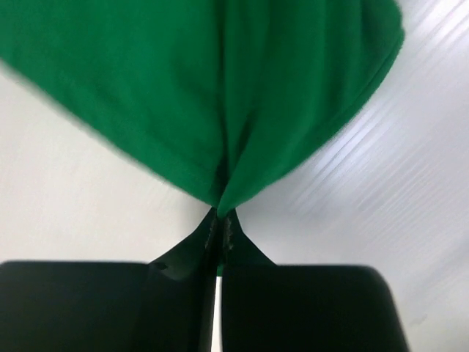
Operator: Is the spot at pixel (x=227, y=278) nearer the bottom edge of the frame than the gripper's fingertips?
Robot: yes
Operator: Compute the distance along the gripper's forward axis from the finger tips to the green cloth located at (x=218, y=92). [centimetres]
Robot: 2.4 cm
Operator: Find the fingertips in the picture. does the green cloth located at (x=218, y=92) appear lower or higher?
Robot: higher
